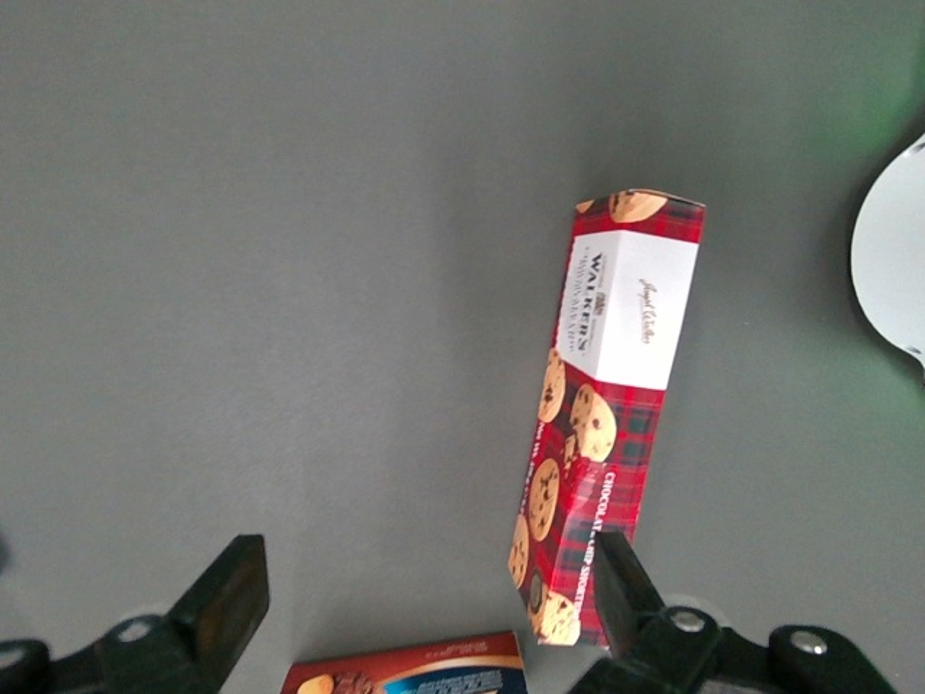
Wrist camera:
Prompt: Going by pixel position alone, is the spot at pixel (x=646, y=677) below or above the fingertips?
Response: The spot at pixel (x=646, y=677) appears below the fingertips in the picture.

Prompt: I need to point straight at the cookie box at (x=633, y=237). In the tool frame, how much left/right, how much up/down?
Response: Move the gripper 9.0 cm to the right and 8.9 cm up.

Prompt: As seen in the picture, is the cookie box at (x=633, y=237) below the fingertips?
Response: No.

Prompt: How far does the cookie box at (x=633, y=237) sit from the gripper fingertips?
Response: I'd put it at 17.0 cm.

